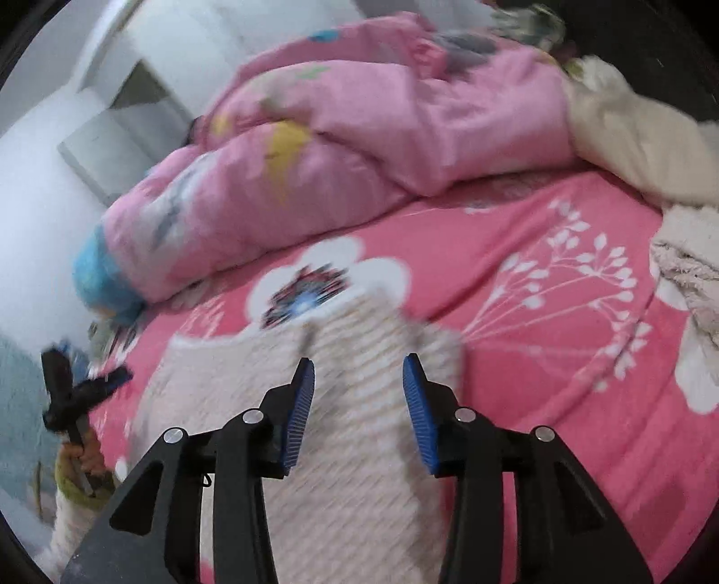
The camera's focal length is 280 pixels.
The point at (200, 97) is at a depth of 164 centimetres.
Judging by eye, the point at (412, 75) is 27 centimetres from the camera.
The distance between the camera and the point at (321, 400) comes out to 19 centimetres.
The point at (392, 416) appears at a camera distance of 17 centimetres.
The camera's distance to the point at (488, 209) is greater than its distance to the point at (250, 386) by 6 centimetres.
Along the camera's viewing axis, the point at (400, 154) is 28 centimetres out.
